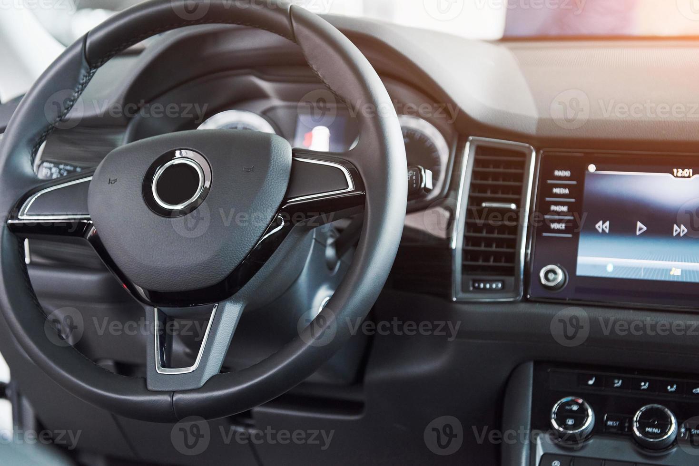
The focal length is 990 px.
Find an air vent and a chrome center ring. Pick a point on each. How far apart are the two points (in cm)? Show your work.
Air vent: at (491, 220), depth ~ 102.3 cm
Chrome center ring: at (177, 183), depth ~ 86.2 cm
Difference across the image ~ 29.9 cm
Depth difference = 102.3 - 86.2 = 16.1 cm
Straight-line distance = sqrt(difference across the image**2 + depth difference**2) = sqrt(29.9**2 + 16.1**2) = 34.0 cm
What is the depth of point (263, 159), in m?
0.861
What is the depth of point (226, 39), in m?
1.059
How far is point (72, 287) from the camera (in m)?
1.126
